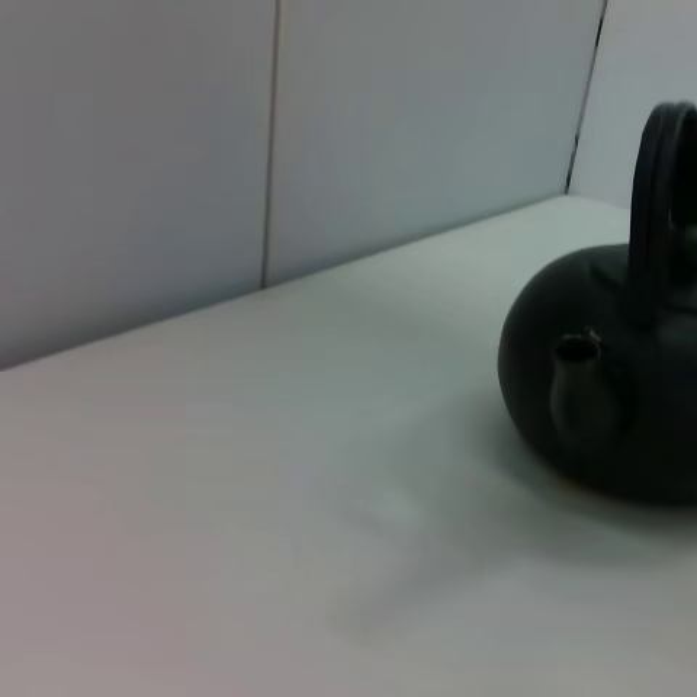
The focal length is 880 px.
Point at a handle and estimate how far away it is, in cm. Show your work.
Location: (665, 225)
Edges: (667, 294), (679, 104)
Span in the image = √((679 − 667)² + (294 − 104)²) = 190 px
Physical span ≈ 7.4 cm
Depth = focal length × physical span / span in the image = 880 × 7.4 / 190 = 34.3 cm
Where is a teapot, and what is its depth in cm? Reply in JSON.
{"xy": [657, 373], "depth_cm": 32.7}
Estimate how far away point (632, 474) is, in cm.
34.3
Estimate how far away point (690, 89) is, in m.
0.766
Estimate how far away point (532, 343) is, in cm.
35.9
